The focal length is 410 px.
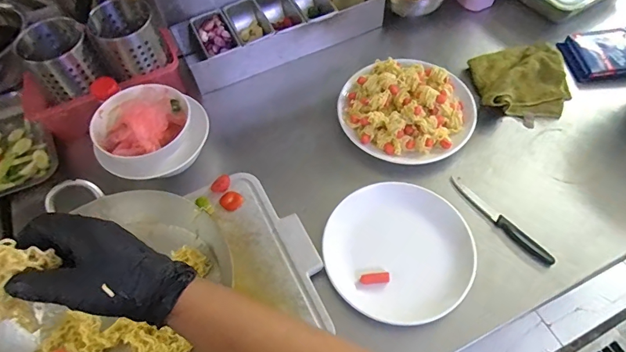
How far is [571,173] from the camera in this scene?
2.361 ft

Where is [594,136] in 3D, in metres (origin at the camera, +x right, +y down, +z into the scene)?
(0.527, -0.075, 0.761)

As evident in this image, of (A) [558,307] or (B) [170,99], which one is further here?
(A) [558,307]

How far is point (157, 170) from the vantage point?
0.70m

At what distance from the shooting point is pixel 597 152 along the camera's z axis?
745 mm

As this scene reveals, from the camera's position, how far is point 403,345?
59.3cm

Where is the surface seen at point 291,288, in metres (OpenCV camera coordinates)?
(-0.032, 0.171, 0.613)

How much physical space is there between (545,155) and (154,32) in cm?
75.3

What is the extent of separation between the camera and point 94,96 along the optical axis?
774 mm

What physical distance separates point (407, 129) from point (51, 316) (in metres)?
0.65

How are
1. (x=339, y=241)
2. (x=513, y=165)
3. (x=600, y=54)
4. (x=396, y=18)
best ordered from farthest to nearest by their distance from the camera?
(x=396, y=18)
(x=600, y=54)
(x=513, y=165)
(x=339, y=241)

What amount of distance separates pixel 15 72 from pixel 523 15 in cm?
116.3

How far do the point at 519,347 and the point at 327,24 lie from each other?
1183 mm

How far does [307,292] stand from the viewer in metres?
0.62

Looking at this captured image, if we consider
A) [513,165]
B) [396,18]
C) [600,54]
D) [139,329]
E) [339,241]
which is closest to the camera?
[139,329]

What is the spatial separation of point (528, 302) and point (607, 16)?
84.7 centimetres

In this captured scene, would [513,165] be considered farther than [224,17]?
No

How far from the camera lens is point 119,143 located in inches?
26.60

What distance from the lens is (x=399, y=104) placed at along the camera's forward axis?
780 mm

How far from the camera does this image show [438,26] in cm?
100.4

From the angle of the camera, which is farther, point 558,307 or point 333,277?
point 558,307

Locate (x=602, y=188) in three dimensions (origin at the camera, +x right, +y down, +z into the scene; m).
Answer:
(0.504, 0.022, 0.707)

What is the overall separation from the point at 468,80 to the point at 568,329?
992 mm
